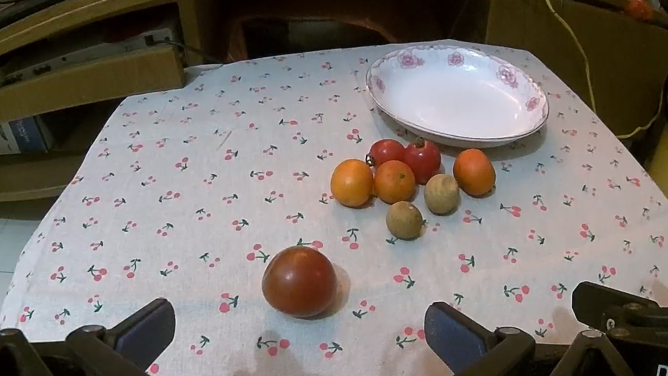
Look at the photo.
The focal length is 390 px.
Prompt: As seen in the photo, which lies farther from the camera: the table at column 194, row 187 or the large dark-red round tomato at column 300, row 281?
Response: The table, by depth.

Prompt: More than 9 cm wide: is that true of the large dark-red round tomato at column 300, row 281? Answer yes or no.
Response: no

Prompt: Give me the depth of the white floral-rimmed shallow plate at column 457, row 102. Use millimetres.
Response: I'd estimate 357 mm.

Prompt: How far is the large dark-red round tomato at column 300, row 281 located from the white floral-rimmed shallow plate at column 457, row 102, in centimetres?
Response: approx 26.8 cm

